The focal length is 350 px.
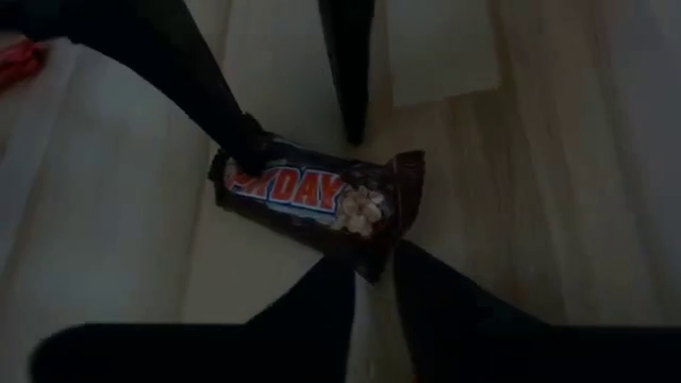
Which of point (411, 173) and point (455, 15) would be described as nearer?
point (411, 173)

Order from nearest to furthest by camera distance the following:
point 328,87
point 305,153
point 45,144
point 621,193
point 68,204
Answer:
point 621,193 → point 305,153 → point 328,87 → point 68,204 → point 45,144

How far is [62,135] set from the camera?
22.9cm

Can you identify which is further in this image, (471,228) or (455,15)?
(455,15)

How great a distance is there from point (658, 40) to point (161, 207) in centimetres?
21.0

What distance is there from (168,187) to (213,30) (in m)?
0.102

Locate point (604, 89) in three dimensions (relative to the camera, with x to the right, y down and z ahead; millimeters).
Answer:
(86, -35, 114)

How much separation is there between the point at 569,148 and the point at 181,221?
16.0 cm

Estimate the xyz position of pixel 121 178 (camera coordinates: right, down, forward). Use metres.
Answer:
(-0.123, -0.009, 0.190)

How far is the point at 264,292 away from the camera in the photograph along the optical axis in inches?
5.26

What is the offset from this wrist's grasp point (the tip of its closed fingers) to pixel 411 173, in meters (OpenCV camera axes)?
(0.011, -0.025, 0.002)

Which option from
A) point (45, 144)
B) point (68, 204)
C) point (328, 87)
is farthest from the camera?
point (45, 144)

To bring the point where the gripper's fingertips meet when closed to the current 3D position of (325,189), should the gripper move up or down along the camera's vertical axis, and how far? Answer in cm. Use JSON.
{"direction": "up", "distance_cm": 2.0}

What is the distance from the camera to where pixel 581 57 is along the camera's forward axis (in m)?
0.120

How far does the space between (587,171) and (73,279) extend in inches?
9.11

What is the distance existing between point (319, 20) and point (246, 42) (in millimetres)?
45

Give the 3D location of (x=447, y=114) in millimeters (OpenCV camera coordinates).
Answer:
(39, -31, 132)

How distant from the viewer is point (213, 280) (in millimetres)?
144

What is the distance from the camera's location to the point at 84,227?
0.187 m

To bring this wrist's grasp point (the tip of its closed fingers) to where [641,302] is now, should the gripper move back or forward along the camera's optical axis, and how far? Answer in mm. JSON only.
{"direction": "back", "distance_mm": 18}

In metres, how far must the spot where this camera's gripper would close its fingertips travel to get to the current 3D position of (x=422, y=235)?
0.020

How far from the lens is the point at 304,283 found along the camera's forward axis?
7.3 cm

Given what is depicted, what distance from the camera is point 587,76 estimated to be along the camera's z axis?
11.7 cm

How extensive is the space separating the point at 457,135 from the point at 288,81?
0.285ft

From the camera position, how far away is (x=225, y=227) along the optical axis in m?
0.151

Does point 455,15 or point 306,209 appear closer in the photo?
point 306,209

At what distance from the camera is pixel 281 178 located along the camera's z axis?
0.128 meters
